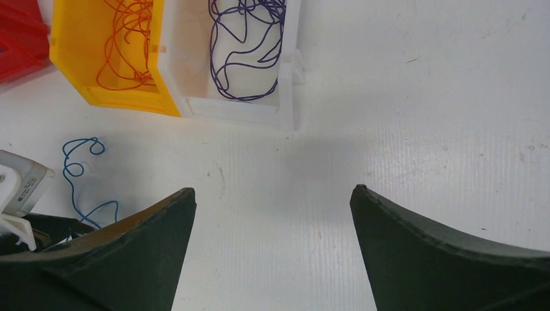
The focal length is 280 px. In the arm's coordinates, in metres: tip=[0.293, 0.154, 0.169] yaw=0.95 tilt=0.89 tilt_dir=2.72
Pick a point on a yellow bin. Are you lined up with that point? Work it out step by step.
Yellow bin: at (83, 16)
Spot straight below the gripper: (305, 167)
Gap right in the picture ≈ -0.224 m
Gap up in the picture ≈ 0.160 m
Picture right, in the arm's axes = (cos(yaw), sin(yaw)) = (cos(0.95), sin(0.95)) = (0.582, 0.813)
Picture up, in the arm's axes = (-sin(yaw), cos(yaw)) = (-0.813, 0.582)
Move = gap right · picture right + gap up · picture up = -0.224 · (0.582, 0.813) + 0.160 · (-0.813, 0.582) = (-0.260, -0.089) m
Goal = tip + move = (0.293, 0.154) + (-0.260, -0.089) = (0.033, 0.065) m
Length of the move = √((-0.260)² + (-0.089)²) = 0.275 m
Lined up (within 0.02 m)? 0.275 ≥ 0.02, so no
